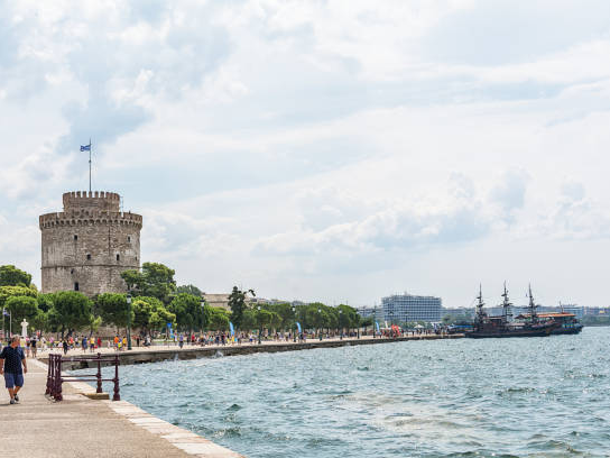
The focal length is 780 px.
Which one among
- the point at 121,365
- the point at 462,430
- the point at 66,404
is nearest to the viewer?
the point at 66,404

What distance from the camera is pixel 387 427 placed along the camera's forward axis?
1009 inches

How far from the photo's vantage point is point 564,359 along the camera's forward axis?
71028mm

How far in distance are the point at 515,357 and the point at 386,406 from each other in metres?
49.3

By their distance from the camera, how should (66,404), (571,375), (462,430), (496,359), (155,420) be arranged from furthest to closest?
1. (496,359)
2. (571,375)
3. (462,430)
4. (66,404)
5. (155,420)

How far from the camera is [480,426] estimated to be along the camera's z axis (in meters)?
26.3

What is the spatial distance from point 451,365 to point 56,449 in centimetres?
5276

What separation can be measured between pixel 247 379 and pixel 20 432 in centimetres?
3302

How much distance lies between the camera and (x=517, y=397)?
116 ft

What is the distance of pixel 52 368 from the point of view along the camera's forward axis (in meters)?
22.6

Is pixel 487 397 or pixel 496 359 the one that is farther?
pixel 496 359

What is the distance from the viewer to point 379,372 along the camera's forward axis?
2143 inches

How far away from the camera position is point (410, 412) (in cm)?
2970

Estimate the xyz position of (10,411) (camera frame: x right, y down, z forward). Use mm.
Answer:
(-6923, 4287, 18385)

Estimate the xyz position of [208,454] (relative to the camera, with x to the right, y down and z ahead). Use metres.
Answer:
(-1.55, 3.60, 12.52)

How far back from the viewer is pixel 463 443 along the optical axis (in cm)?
2262

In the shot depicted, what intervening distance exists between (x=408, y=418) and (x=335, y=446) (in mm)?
6479

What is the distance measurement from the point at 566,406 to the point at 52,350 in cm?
5040

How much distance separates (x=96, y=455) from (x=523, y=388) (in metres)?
30.6

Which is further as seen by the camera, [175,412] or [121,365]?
[121,365]

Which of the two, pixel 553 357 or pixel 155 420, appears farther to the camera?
pixel 553 357

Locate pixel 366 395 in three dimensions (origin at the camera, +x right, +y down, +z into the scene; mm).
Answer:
(2848, 7761, 36402)

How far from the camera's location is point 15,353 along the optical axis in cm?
1959
